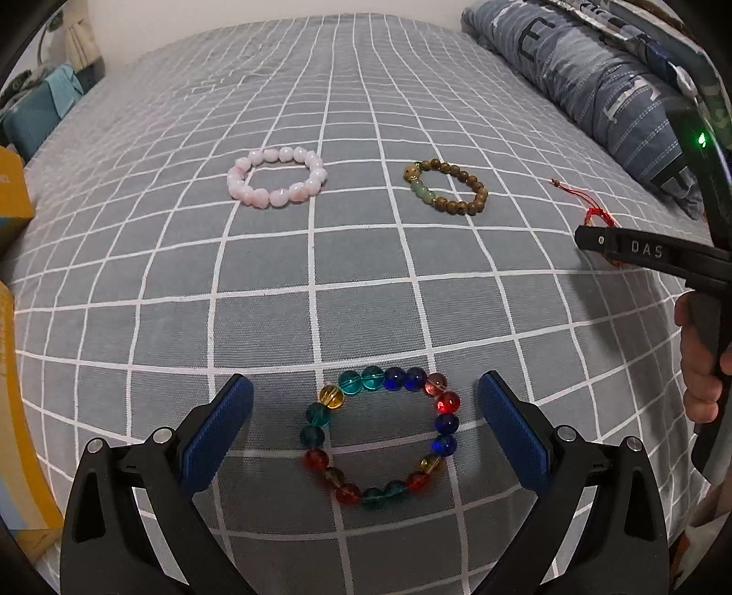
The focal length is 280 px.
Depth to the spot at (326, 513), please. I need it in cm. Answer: 8.7
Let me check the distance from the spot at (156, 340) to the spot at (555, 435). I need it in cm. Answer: 16.9
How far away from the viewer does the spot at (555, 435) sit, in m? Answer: 0.062
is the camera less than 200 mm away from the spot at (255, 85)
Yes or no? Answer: no
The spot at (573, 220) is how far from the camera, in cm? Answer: 18.6
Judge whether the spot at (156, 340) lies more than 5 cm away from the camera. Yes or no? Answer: yes
